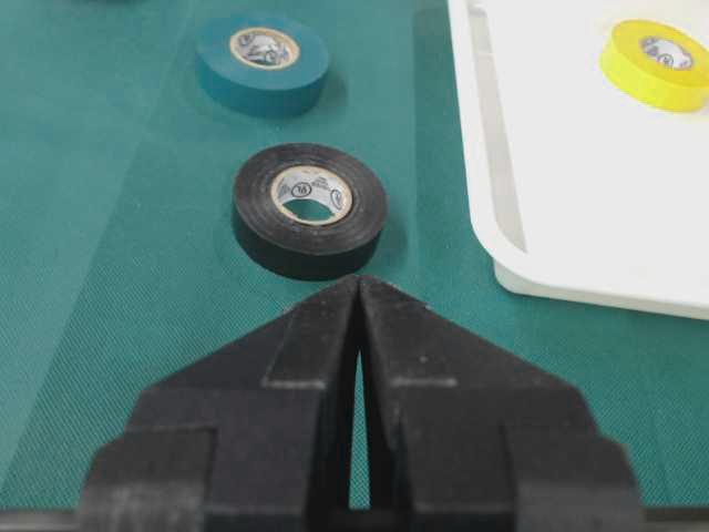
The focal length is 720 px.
Operator: Need to know if pixel <640, 87> is further from the camera than pixel <388, 336>.
Robot: yes
Operator: What's the depth to pixel <99, 152>? Roughly is fine. Use a full sentence.
Robot: The distance from the camera to pixel <99, 152> is 35 cm.
Operator: Who's closer to the camera, pixel <379, 31> or pixel <28, 433>? Use a full sentence.
Robot: Of pixel <379, 31> and pixel <28, 433>, the camera is closer to pixel <28, 433>.
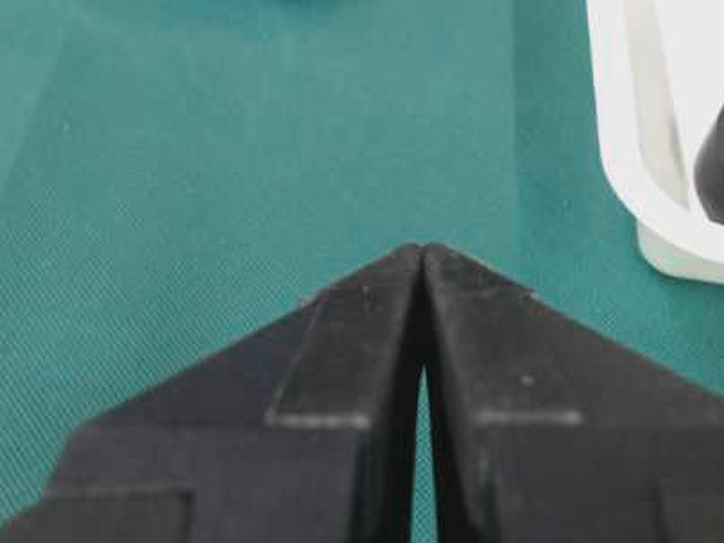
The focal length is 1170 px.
Operator: Need to know if pixel <443, 90> is further from the camera than pixel <343, 323>.
Robot: yes
Operator: What's the depth to pixel <361, 285>? Roughly is fine. Use a full sentence.
Robot: The distance from the camera to pixel <361, 285> is 13 cm.
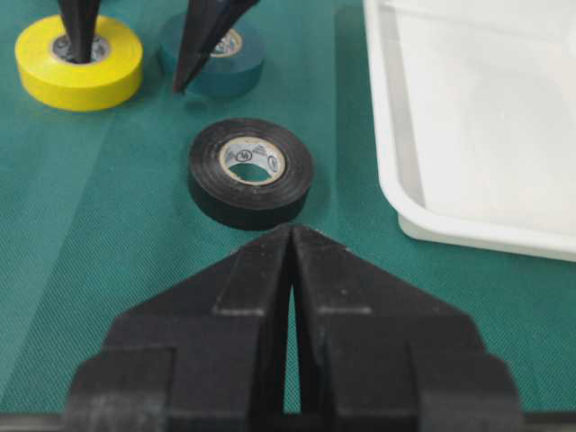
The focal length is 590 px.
Operator: Need to know if pixel <361, 210> is further from the camera than pixel <510, 159>.
Robot: no
Operator: What's the depth to pixel <89, 158>? Roughly is fine. Use a full sentence.
Robot: The distance from the camera to pixel <89, 158> is 33 cm.
